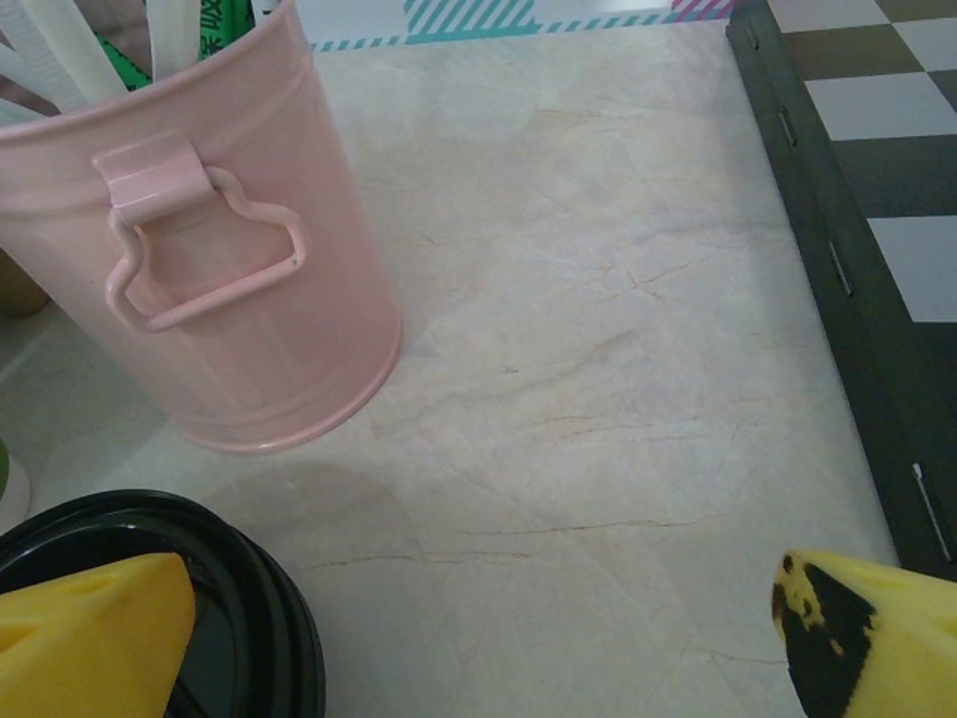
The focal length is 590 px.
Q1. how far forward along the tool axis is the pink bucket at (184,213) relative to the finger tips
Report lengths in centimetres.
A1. 5.7 centimetres.

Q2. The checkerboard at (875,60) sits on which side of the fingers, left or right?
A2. Right.

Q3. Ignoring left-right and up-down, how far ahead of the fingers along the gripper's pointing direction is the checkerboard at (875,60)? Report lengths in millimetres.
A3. 177 millimetres.

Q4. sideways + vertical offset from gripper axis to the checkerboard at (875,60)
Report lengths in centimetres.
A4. Right: 14.8 centimetres and up: 7.7 centimetres.

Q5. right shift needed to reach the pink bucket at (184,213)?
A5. Nope.

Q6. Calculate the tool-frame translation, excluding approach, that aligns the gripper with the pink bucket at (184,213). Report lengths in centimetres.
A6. Left: 6.3 centimetres and up: 4.6 centimetres.

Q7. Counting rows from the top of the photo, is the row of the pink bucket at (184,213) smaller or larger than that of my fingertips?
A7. Smaller.

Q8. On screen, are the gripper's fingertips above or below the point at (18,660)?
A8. Above.

